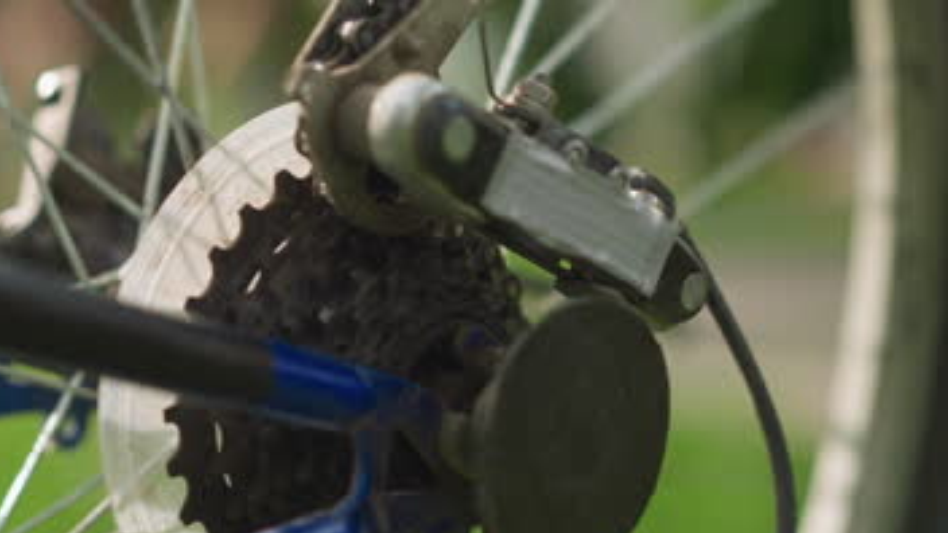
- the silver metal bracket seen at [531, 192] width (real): 3.5 cm
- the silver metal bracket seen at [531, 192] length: 10.4 cm
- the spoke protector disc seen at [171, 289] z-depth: 74.8 cm
